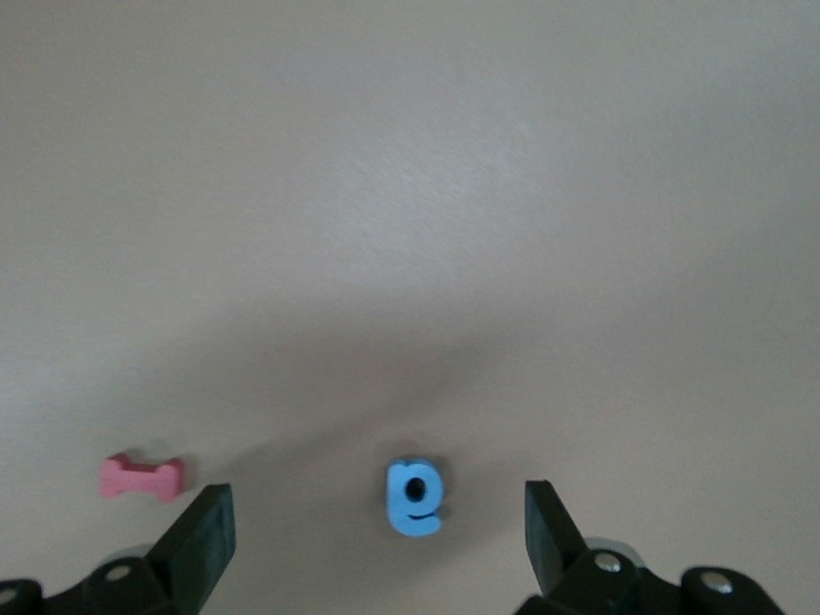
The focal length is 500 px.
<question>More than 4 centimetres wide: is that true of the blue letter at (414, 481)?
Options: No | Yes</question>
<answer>No</answer>
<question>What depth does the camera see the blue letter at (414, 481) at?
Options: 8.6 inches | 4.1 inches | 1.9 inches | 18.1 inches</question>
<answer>8.6 inches</answer>
